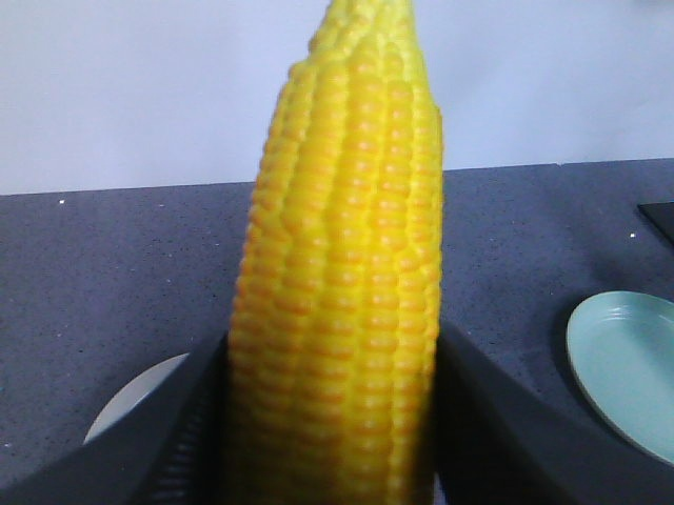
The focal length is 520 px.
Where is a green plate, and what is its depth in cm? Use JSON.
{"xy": [621, 330], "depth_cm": 56.1}
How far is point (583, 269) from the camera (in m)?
0.63
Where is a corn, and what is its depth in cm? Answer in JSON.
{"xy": [333, 336], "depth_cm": 9.5}
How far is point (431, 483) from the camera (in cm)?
10.3
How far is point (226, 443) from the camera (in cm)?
10.0
